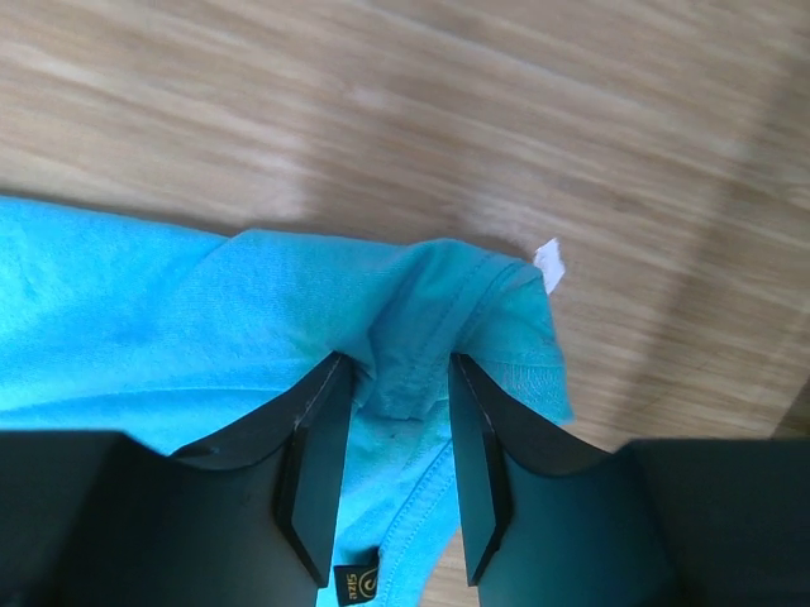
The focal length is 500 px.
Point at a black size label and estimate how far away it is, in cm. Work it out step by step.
Pixel: (356, 581)
Edge pixels: (335, 586), (377, 579)
Size in the image = sqrt((377 - 335)^2 + (586 - 579)^2) = 43 px
Actual size: about 1.4 cm
Distance from the camera = focal length * actual size / size in the image = 500 * 1.4 / 43 = 16.3 cm
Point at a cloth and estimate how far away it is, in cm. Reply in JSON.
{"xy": [156, 331], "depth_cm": 13.9}
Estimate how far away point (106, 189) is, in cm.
13.5
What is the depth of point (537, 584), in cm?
6.2
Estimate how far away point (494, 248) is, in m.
0.144
